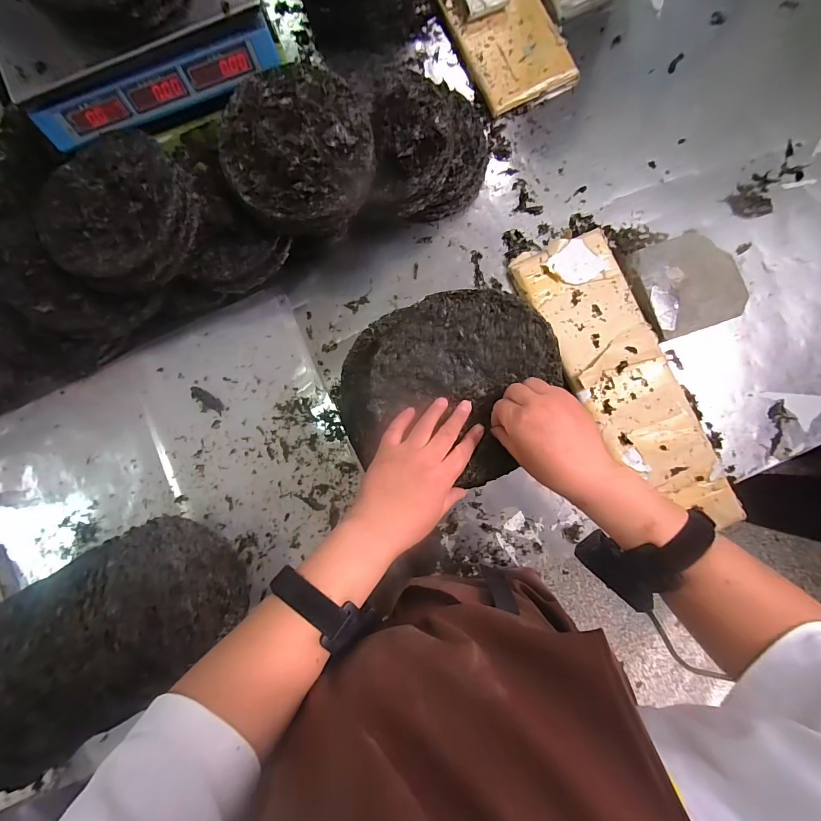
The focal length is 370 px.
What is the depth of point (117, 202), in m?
0.451
